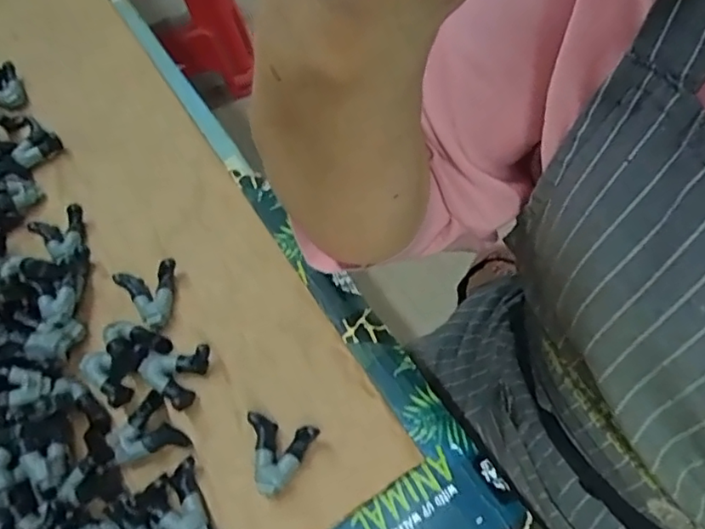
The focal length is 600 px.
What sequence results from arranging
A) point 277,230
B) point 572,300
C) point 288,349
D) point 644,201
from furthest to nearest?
point 277,230, point 288,349, point 572,300, point 644,201

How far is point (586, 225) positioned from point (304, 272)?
19.3 centimetres

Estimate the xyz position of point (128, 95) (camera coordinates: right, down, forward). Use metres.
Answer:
(-0.175, -0.132, 0.468)

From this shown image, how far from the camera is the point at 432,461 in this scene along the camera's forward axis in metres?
0.32

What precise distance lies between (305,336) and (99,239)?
0.17 metres

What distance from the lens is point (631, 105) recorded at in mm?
205

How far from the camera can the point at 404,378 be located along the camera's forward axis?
342 millimetres

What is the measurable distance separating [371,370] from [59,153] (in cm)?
29.3

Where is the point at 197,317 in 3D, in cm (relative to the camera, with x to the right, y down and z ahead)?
(-9.6, 3.3, 37.2)

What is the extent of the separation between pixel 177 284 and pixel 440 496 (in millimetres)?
205

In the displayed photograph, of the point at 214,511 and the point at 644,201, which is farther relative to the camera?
the point at 214,511

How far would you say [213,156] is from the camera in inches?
16.99

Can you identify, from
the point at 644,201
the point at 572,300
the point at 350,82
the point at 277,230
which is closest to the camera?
the point at 350,82

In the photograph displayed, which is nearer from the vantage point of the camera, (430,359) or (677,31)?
(677,31)

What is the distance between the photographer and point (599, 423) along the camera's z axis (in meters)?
0.30

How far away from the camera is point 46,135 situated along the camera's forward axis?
45.3 centimetres

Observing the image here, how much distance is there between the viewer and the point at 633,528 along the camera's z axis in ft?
1.07

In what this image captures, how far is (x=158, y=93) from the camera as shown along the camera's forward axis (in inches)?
18.41

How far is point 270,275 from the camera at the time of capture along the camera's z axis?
0.38m

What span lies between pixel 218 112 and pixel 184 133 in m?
1.06

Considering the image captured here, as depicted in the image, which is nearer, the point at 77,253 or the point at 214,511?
the point at 214,511

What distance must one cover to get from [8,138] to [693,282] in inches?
19.12

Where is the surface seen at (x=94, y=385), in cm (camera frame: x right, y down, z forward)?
(-15.1, 7.1, 35.2)
